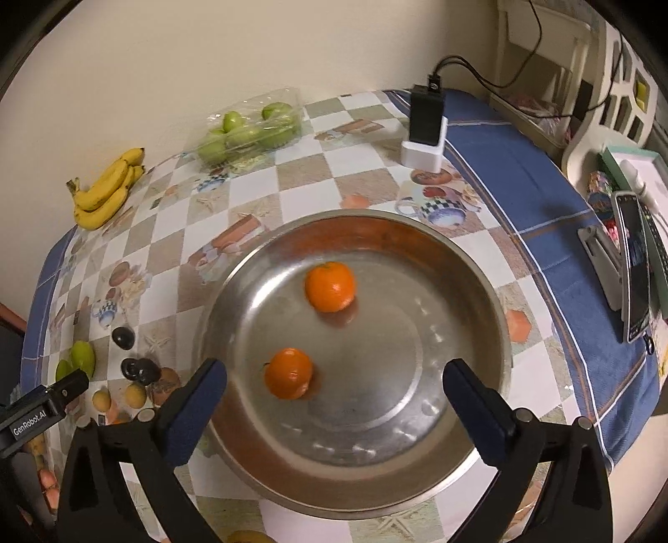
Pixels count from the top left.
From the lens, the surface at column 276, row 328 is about 21.0 cm away.
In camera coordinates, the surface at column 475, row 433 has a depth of 6.9 cm.
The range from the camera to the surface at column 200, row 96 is 33.4 cm.
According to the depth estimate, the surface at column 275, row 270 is 22.4 cm from the camera.
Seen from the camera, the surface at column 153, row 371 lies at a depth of 19.5 cm.
